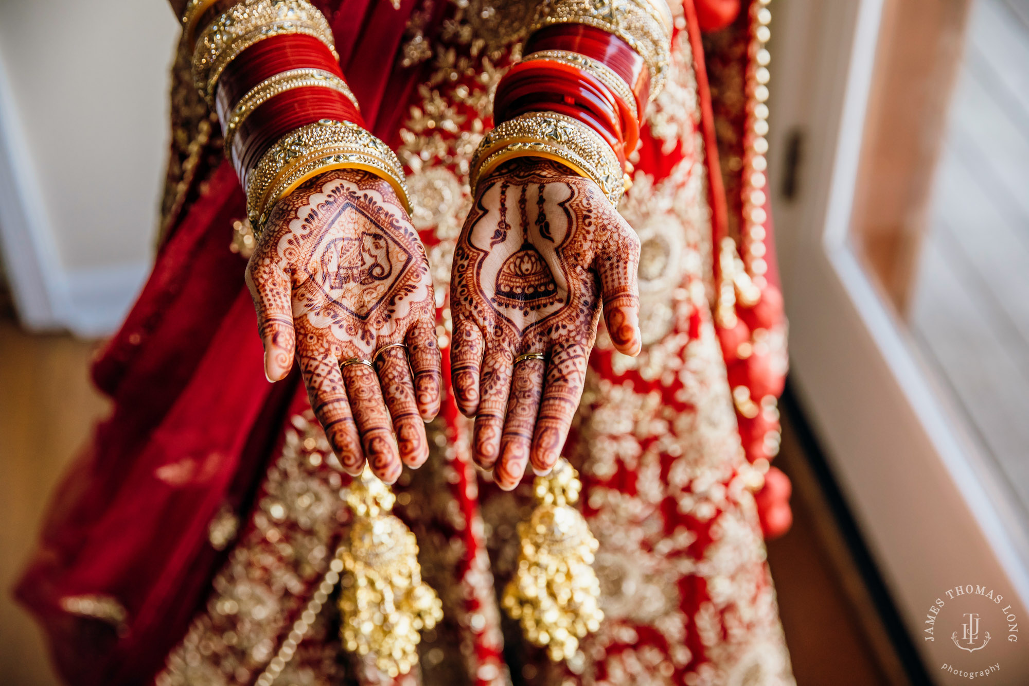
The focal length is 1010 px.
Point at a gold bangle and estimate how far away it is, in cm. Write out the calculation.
Pixel: (317, 161)
Opposite edges: (245, 183), (389, 148)
Apparent size = √((389 − 245)² + (183 − 148)²) = 148 px
True size ≈ 7.1 cm
Distance from the camera = focal length × true size ÷ apparent size = 1010 × 7.1 ÷ 148 = 48.5 cm
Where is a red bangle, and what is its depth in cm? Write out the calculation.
Pixel: (566, 94)
Opposite edges: (503, 77), (638, 122)
Apparent size = √((638 − 503)² + (122 − 77)²) = 142 px
True size ≈ 6.9 cm
Distance from the camera = focal length × true size ÷ apparent size = 1010 × 6.9 ÷ 142 = 49.1 cm
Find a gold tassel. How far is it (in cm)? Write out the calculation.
Pixel: (384, 583)
Opposite edges: (365, 465), (396, 675)
Apparent size = √((396 − 365)² + (675 − 465)²) = 212 px
True size ≈ 11.6 cm
Distance from the camera = focal length × true size ÷ apparent size = 1010 × 11.6 ÷ 212 = 55.3 cm
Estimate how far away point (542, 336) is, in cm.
46.7
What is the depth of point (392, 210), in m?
0.49
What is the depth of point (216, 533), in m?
0.62
